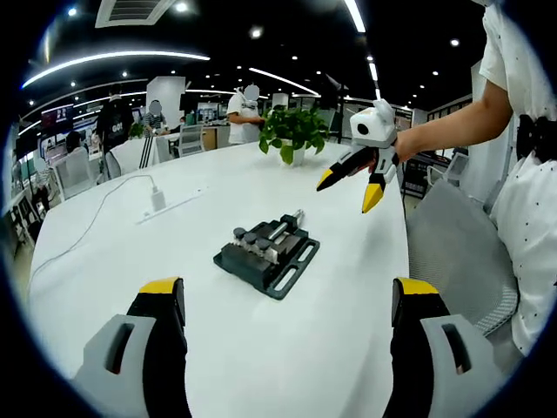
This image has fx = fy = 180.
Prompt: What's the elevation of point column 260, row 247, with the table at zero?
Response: Approx. 5.9 centimetres

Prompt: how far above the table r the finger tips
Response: Approx. 12.3 centimetres

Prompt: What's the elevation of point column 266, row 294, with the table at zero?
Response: Approx. 0.0 centimetres

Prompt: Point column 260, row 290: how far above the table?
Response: Approx. 0.0 centimetres

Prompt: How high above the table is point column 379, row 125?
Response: Approx. 23.8 centimetres

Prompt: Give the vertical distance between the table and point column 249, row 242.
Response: Approx. 6.1 centimetres

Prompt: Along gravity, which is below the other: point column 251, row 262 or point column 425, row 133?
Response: Point column 251, row 262

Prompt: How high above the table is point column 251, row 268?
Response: Approx. 4.0 centimetres

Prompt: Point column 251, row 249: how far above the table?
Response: Approx. 4.7 centimetres

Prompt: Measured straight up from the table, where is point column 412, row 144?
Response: Approx. 21.8 centimetres

